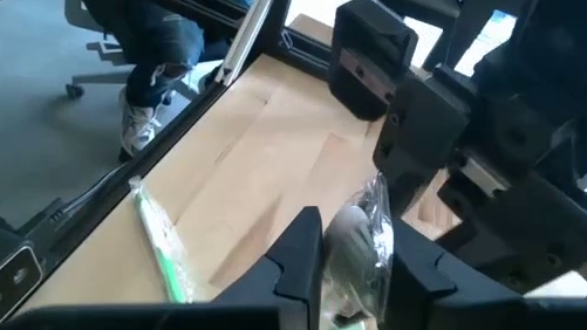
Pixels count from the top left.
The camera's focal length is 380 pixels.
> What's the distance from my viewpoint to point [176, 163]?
approx. 37.6cm
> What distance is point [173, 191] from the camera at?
approx. 35.4cm
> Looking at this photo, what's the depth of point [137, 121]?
approx. 128.3cm
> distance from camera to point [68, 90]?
approx. 143.4cm
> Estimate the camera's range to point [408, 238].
approx. 8.1cm
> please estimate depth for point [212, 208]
approx. 35.3cm
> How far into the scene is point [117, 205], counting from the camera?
approx. 32.9cm
